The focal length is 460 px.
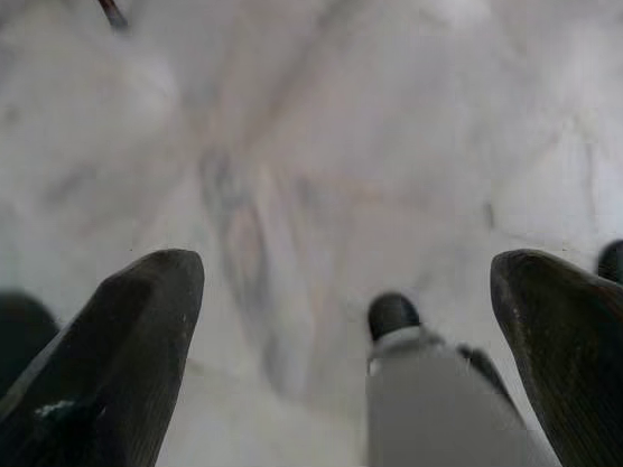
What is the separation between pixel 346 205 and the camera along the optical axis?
25.76 inches

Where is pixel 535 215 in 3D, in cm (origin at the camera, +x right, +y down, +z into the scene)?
(29.8, -2.4, 60.1)

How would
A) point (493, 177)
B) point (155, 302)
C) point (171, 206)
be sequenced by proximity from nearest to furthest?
point (155, 302)
point (493, 177)
point (171, 206)

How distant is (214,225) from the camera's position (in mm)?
705

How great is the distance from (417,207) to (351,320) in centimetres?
18.5

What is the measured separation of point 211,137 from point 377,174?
10.69 inches

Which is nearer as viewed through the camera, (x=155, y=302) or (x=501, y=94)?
(x=155, y=302)

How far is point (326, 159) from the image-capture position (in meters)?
0.66

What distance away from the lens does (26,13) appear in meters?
0.86

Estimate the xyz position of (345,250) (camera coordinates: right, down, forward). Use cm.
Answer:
(4.9, 2.4, 65.3)

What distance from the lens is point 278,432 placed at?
67.4cm

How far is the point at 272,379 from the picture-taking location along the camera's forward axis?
67.5cm

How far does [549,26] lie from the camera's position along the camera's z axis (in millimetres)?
608

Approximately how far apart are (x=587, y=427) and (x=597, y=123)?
642mm

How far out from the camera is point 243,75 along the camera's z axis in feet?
2.34

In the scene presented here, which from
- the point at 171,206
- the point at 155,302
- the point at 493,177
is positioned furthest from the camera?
the point at 171,206

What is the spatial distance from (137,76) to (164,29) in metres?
0.10

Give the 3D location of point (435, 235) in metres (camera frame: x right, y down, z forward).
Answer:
(0.171, 0.003, 0.627)

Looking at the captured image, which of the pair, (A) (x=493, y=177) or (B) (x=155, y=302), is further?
(A) (x=493, y=177)

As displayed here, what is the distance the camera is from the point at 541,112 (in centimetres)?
60.4

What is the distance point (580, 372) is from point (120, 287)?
2.89 inches

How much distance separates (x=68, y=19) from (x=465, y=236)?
2.648ft
